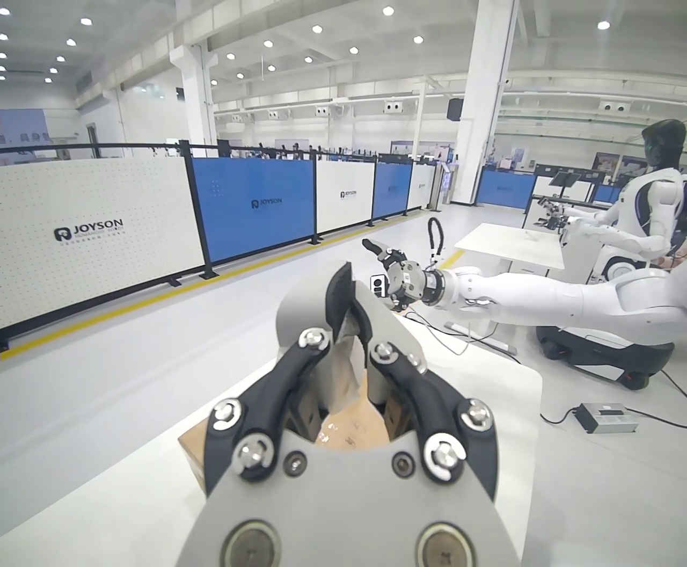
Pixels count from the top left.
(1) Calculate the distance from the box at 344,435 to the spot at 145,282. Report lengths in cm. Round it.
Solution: 236 centimeters
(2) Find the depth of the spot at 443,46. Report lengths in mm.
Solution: 5010 millimeters
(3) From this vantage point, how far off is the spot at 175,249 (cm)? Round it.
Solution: 210 centimeters
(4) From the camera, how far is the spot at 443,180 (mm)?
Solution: 5619 millimeters
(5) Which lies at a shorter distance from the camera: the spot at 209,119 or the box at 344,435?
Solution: the box at 344,435
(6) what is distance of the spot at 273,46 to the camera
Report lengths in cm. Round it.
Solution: 528 centimeters
